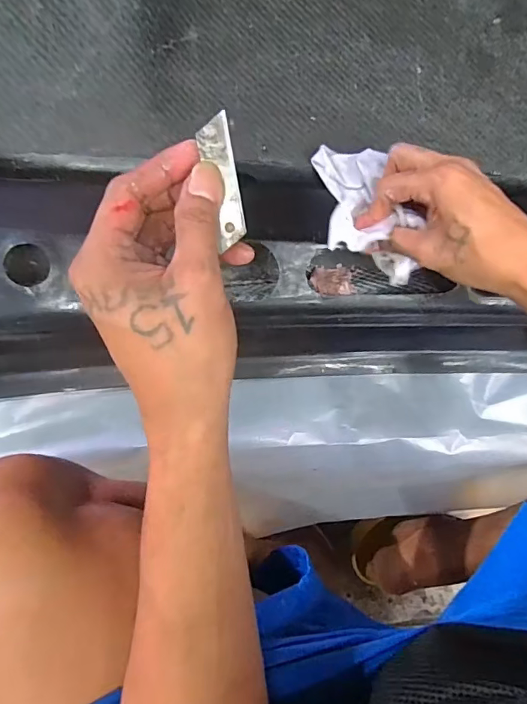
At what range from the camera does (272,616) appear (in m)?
0.353

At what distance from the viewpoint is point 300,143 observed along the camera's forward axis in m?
0.427

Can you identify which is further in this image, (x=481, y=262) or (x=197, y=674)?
(x=481, y=262)

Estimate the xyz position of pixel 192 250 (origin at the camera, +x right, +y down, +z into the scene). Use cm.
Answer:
(-3.4, -4.9, 22.5)

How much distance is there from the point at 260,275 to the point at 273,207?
0.300ft

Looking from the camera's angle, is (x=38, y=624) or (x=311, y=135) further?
(x=311, y=135)

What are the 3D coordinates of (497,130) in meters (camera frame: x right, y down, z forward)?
(0.231, -0.218, 0.443)

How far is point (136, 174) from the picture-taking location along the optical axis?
0.232 meters

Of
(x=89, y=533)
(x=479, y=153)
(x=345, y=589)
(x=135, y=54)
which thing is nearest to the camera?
(x=89, y=533)

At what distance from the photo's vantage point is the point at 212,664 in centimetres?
23.6

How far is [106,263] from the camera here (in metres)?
0.215

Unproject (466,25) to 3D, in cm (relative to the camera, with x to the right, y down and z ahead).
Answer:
(20.3, -32.6, 44.9)

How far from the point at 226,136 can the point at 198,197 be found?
0.128ft

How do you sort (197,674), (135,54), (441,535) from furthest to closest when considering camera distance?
(441,535)
(135,54)
(197,674)

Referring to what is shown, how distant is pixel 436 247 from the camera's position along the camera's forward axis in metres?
0.311

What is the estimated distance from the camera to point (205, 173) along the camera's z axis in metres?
0.240

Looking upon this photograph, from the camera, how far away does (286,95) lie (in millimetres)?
432

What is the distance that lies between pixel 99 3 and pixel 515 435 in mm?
543

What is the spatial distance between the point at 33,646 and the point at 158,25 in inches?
18.49

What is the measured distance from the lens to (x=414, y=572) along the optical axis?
545 mm

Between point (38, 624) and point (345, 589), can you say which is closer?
point (38, 624)

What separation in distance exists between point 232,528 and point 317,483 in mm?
221

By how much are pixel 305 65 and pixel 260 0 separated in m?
0.075
